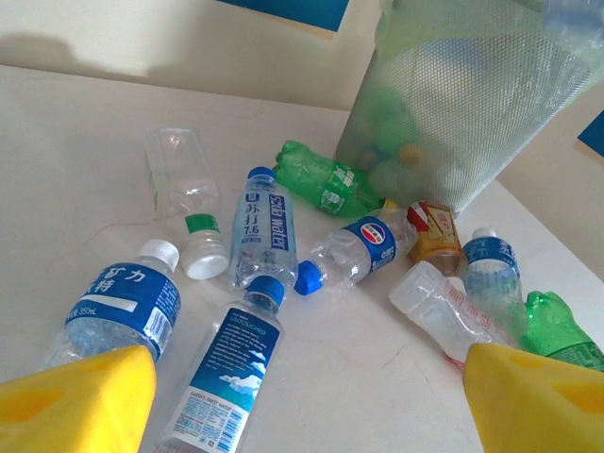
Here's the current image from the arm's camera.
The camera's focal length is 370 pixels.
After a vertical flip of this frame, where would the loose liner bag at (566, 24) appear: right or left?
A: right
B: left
A
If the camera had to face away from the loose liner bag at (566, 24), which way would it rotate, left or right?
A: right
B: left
B
